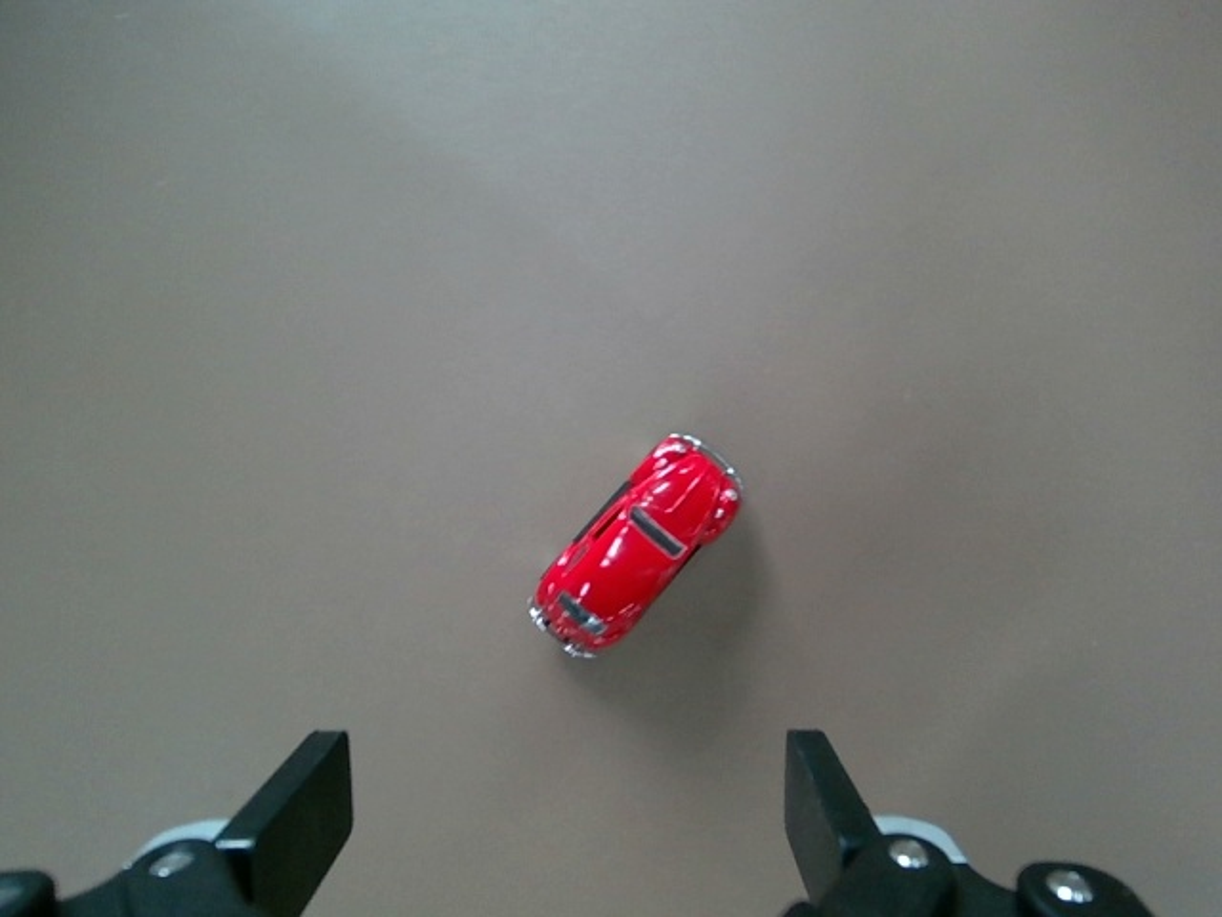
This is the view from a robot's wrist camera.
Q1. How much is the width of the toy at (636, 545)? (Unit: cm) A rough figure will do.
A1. 4

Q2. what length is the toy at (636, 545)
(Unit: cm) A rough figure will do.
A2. 10

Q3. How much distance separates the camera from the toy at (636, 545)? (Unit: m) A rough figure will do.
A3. 0.29

